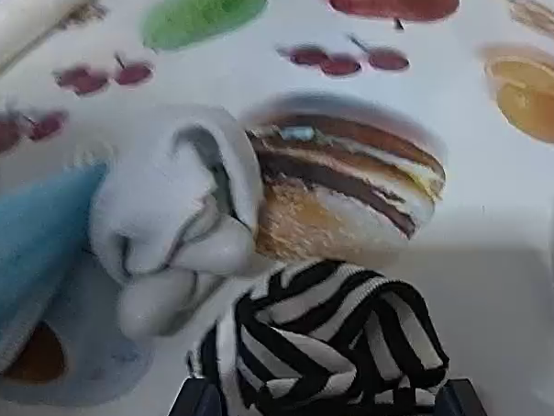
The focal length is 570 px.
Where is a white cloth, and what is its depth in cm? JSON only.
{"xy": [175, 214], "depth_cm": 16.0}
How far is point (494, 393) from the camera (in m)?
0.163
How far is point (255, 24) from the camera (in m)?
0.321
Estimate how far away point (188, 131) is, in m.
0.167
